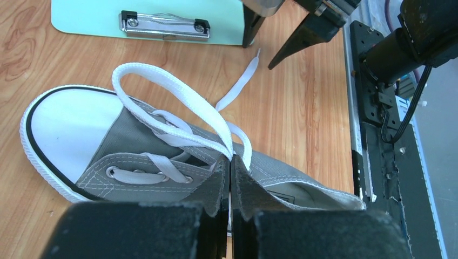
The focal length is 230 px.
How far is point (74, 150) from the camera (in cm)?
15.2
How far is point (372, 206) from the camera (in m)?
0.278
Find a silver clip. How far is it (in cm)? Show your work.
Position in the image: (166, 26)
Opposite edges: (119, 24), (209, 29)
Apparent size = √((209 - 119)² + (29 - 24)²) = 90 px
Real size ≈ 9.7 cm
Distance = focal length × real size / apparent size = 230 × 9.7 / 90 = 24.8 cm
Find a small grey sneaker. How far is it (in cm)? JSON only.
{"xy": [113, 150], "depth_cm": 15.7}
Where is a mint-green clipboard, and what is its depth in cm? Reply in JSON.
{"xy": [86, 17], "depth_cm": 23.5}
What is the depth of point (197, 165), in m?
0.166
